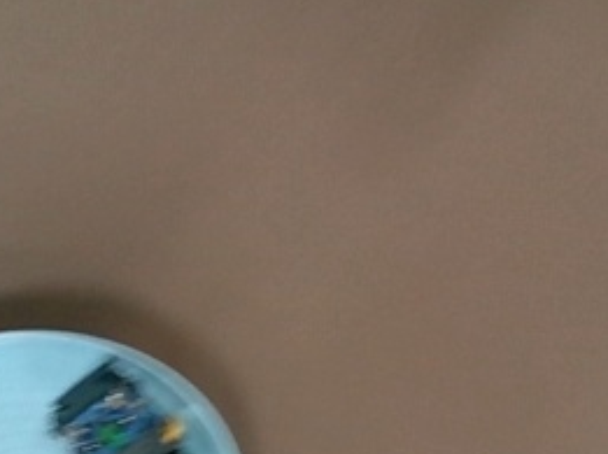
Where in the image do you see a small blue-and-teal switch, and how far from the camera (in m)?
[129,424], 0.357 m

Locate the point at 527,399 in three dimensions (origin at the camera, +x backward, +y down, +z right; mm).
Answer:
(-441, 85, 110)

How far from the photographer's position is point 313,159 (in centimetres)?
37.6

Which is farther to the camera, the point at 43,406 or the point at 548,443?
the point at 548,443

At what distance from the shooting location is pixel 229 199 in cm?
37.3

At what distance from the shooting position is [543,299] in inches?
16.73

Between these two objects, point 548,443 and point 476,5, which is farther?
point 548,443

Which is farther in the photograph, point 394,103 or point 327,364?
point 327,364

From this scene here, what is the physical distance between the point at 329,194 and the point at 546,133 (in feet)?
0.32

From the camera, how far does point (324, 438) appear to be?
419 mm

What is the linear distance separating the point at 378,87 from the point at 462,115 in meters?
0.04

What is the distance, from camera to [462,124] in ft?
1.27

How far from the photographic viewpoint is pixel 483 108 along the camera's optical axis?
0.39 metres

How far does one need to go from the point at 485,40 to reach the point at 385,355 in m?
0.14

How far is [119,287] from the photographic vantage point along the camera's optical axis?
0.37 metres

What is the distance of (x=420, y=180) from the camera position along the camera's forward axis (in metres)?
0.39

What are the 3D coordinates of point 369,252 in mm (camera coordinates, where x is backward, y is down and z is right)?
(-395, 12, 28)

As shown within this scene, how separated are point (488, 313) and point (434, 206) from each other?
61 millimetres
